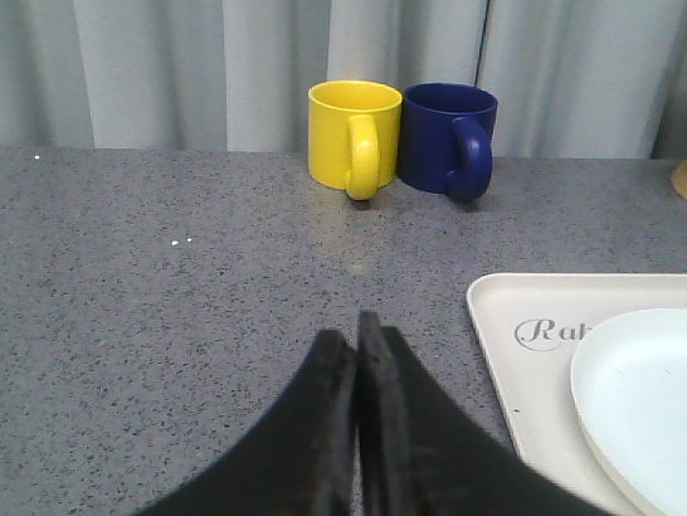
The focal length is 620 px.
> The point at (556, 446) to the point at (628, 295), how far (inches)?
roughly 6.5 in
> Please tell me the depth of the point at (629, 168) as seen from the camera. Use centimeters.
It's roughly 65.4 cm from the lens.
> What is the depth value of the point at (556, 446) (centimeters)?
That's 33.6 cm.
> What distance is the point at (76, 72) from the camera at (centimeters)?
63.3 cm.
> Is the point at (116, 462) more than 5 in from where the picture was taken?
yes
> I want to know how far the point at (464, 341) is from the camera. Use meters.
The camera is 0.405 m from the point at (464, 341).
